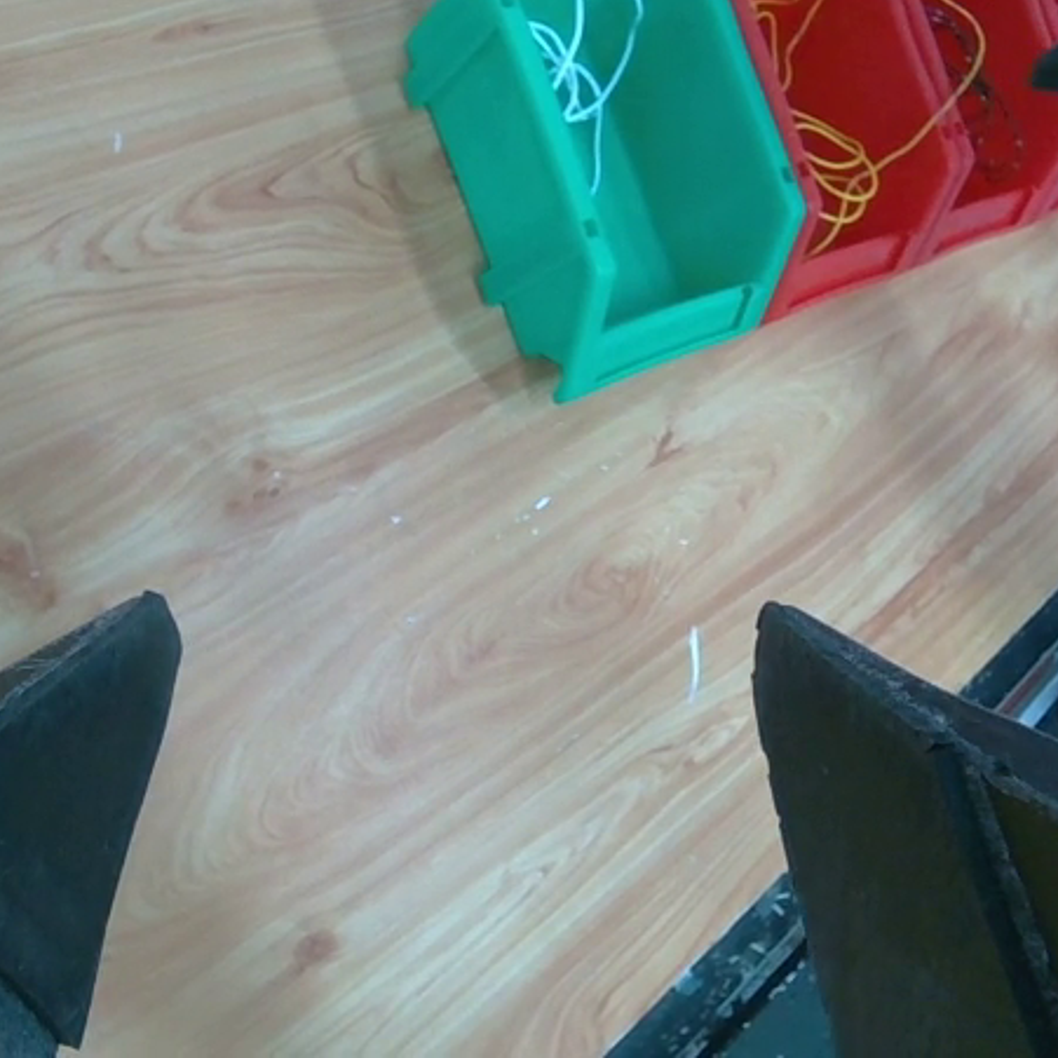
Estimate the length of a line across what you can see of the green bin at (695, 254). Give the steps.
Real span: about 13.0 cm
Opposite edges: (463, 187), (756, 78)
Span in the image = sqrt((756 - 463)^2 + (187 - 78)^2) = 313 px
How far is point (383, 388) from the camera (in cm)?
41.1
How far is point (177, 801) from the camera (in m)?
0.350
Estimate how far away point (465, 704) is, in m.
0.409
